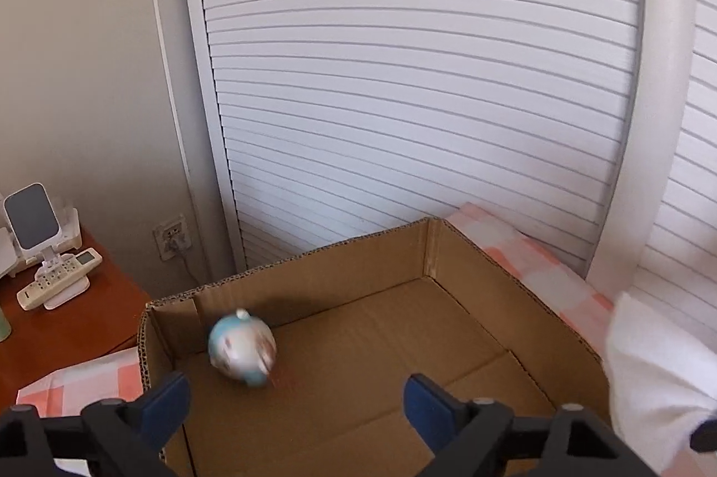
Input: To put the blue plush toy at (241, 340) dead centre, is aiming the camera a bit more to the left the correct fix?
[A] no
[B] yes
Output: [B]
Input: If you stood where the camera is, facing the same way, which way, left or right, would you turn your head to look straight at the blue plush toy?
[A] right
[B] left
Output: [B]
